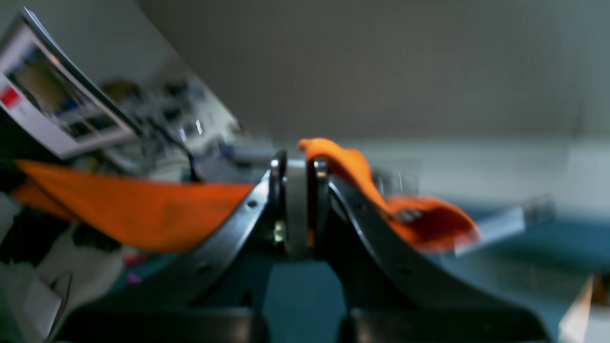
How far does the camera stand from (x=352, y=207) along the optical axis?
7.9cm

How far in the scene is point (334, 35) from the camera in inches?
16.68

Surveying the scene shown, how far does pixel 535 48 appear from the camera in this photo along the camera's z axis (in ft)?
1.082

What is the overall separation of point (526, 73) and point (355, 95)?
249 mm

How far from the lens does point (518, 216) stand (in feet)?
1.242

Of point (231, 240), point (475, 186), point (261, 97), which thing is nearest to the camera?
point (231, 240)

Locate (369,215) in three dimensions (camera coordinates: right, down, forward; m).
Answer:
(0.018, 0.013, 0.076)

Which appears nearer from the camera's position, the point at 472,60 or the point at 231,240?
the point at 231,240

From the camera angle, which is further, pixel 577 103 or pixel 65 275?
pixel 65 275

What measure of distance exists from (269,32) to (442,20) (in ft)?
0.919

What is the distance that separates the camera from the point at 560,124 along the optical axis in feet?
1.276

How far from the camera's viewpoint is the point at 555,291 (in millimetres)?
314

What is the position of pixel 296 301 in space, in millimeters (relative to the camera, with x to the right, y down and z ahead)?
(-15, 214, 429)

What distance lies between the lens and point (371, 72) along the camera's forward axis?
17.54 inches

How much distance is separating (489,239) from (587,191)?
0.497 ft

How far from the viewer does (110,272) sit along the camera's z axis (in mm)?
652

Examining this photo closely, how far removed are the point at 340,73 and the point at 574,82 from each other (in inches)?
12.85

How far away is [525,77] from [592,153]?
0.554 feet

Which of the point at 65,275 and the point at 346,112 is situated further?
the point at 65,275

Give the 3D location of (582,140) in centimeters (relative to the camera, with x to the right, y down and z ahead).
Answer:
(42.6, -4.8, 39.6)

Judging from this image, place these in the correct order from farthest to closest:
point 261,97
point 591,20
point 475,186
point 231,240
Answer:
point 261,97 → point 475,186 → point 591,20 → point 231,240

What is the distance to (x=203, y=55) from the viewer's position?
0.570 meters

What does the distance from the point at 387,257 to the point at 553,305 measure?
0.397 meters
